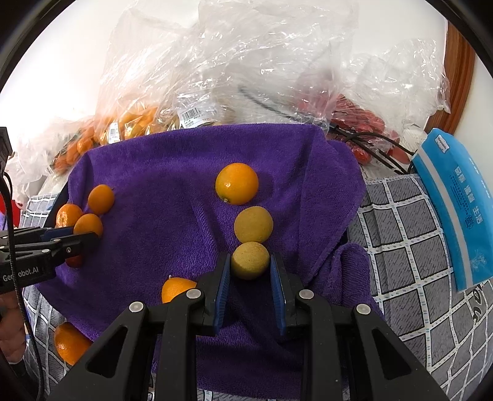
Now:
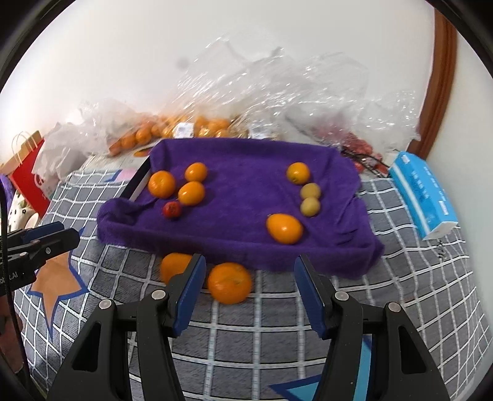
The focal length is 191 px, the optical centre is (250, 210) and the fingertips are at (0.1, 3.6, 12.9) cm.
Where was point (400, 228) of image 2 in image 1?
[429, 282]
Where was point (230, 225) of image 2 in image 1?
[116, 293]
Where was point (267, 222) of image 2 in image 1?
[162, 293]
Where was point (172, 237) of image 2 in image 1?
[60, 300]
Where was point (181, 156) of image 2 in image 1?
[102, 172]
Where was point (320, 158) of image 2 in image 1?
[287, 147]
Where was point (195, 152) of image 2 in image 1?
[116, 163]
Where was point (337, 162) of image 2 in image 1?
[319, 154]
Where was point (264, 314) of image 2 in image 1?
out of view
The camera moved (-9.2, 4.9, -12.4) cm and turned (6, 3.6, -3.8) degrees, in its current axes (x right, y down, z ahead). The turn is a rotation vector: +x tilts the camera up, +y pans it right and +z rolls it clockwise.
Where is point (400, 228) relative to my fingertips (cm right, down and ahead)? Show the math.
Same point in image 1: (429, 282)
Lens distortion: too large to triangulate
Estimated depth ≈ 21.9 cm
Right of the camera ≈ 22.6 cm
Down from the camera ≈ 2.8 cm
From the fingertips = (right, down, depth) − fingertips = (22.6, 2.8, 21.9) − (0.1, 3.6, 12.9) = (22.5, -0.8, 9.0) cm
Between the fingers? no
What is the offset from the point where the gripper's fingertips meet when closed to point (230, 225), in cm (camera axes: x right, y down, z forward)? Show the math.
Same point in image 1: (116, 293)
Lens distortion: too large to triangulate
Estimated depth ≈ 23.4 cm
Right of the camera = (x − centre x) × depth / focal length = (230 − 250) × 23.4 / 191 = -2.5 cm
Down from the camera = (y − centre y) × depth / focal length = (225 − 210) × 23.4 / 191 = 1.8 cm
From the fingertips = (right, down, depth) − fingertips = (-2.5, 1.8, 23.4) − (0.1, 3.6, 12.9) = (-2.6, -1.8, 10.5) cm
Between the fingers? no
